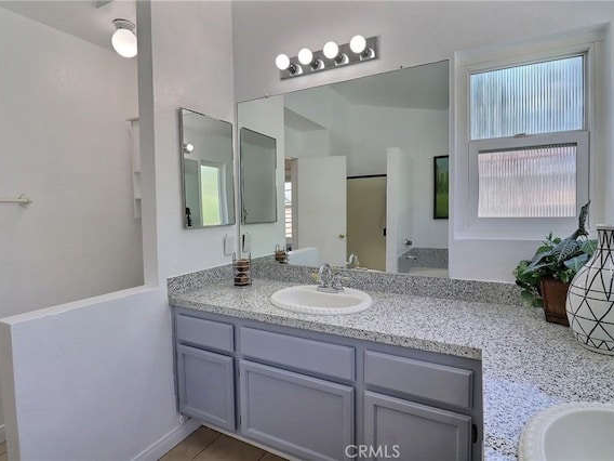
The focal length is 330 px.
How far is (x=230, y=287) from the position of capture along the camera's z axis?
193 centimetres

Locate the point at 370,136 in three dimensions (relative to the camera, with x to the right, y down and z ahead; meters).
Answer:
(0.35, -0.52, 1.81)

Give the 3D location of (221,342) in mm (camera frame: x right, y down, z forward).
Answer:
(-424, 552, 1604)

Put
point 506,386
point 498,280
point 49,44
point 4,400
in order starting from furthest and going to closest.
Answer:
point 49,44 → point 498,280 → point 4,400 → point 506,386

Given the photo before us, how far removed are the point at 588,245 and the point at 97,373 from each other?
6.68ft

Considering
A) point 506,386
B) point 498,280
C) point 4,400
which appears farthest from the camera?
point 498,280

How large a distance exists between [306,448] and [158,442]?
0.83m

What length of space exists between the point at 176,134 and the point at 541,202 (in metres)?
1.82

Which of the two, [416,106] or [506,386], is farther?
[416,106]

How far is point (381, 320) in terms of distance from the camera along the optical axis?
1323mm

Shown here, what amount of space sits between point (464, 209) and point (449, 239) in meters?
0.17

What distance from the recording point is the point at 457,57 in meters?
1.56

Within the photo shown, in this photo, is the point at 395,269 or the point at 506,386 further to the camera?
the point at 395,269

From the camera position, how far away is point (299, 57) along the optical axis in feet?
5.99

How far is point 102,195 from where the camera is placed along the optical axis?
238 centimetres

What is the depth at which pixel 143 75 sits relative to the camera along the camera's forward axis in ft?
5.39

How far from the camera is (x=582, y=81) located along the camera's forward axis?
137 cm

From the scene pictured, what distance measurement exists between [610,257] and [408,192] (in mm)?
891

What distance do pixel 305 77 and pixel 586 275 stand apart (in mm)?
1644

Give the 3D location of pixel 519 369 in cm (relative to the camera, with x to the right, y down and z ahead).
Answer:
(59, 39, 91)

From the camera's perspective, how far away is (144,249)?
1.72m

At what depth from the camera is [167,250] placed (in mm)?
1723

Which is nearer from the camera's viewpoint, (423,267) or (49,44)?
(423,267)
